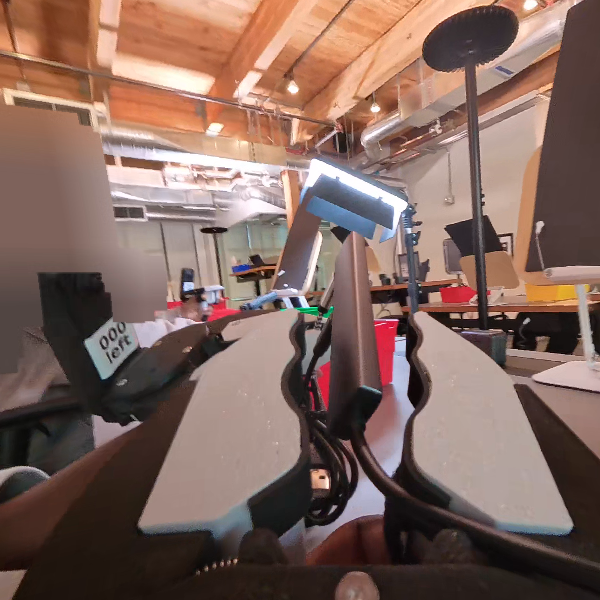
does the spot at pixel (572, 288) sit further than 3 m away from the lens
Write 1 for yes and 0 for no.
0
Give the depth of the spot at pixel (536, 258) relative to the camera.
Approximately 0.55 m
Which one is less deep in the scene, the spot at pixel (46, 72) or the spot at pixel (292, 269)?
The spot at pixel (292, 269)
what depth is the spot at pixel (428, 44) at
Approximately 1.70 m
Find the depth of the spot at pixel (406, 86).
Approximately 4.28 m
